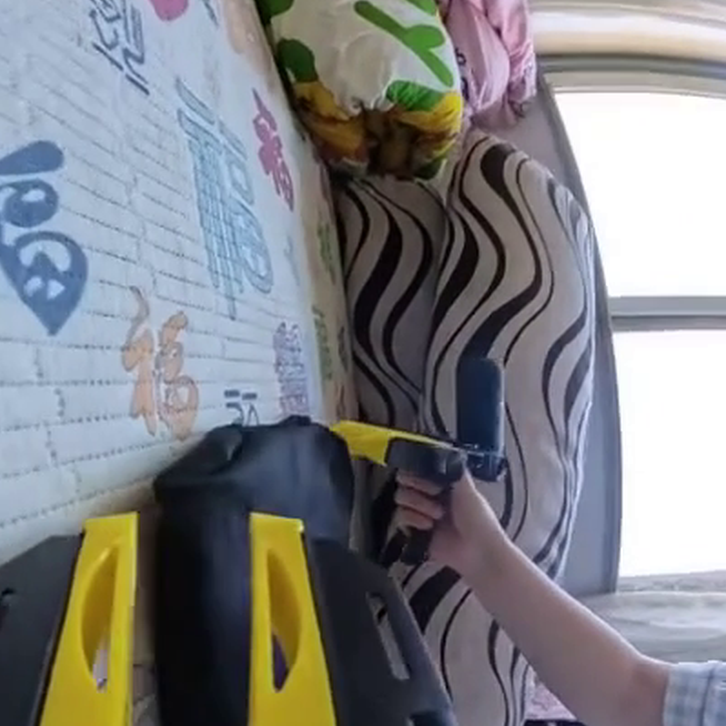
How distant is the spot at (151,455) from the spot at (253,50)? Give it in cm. 58.7 cm
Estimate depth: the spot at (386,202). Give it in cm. 96.3 cm
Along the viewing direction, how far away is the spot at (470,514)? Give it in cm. 47.2 cm
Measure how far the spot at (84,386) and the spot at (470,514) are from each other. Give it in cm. 38.9 cm
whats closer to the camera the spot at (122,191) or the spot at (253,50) the spot at (122,191)
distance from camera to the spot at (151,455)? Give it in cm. 20.4 cm
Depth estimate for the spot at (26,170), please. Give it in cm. 15.3 cm
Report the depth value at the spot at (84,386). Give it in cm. 16.6 cm
